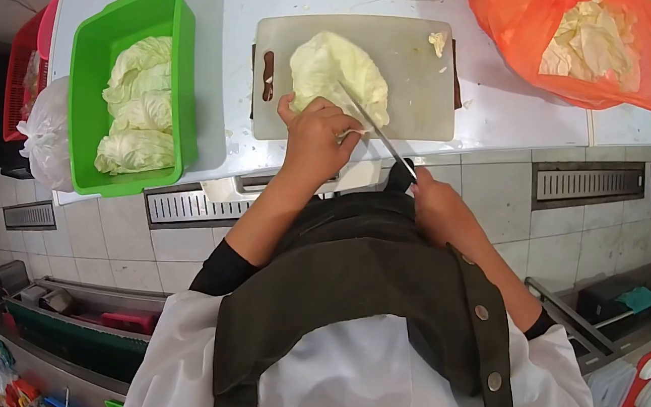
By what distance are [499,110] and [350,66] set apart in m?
0.256

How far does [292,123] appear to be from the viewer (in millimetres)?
375

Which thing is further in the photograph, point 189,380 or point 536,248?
point 536,248

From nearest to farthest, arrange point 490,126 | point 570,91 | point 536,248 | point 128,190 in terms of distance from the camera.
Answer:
point 570,91
point 128,190
point 490,126
point 536,248

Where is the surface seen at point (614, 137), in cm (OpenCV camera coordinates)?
(55.6, -12.9, 39.5)

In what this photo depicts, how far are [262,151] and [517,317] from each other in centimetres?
41.5

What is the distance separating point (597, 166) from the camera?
50.51 inches

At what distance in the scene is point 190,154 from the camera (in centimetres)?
44.9

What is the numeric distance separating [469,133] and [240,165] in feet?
1.175

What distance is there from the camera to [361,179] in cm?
46.9

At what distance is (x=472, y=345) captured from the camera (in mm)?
188

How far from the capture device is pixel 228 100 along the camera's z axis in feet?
1.464

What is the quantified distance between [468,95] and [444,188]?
183 mm

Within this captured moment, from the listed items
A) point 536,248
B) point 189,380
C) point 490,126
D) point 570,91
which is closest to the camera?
point 189,380

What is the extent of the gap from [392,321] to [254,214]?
21.7 centimetres

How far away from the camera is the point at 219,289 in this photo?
0.360m

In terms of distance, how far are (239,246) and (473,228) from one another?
276mm

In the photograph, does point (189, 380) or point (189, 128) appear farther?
point (189, 128)

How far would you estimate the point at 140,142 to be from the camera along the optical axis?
0.405m

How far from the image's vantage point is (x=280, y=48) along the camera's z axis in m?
0.417

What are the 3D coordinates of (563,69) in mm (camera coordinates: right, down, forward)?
(317, -183, 300)

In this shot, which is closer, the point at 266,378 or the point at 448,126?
the point at 266,378

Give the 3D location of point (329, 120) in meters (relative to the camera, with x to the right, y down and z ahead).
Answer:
(0.004, -0.095, 0.349)
